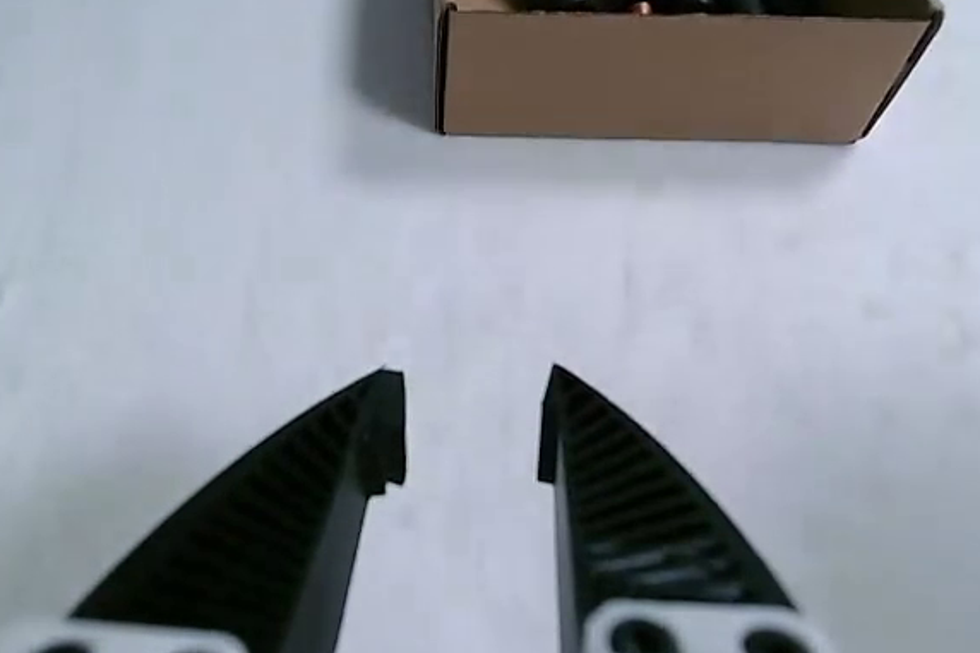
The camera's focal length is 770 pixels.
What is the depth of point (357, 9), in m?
0.317
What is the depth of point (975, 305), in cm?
24.1
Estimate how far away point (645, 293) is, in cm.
23.6
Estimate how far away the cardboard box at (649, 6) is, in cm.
23.9
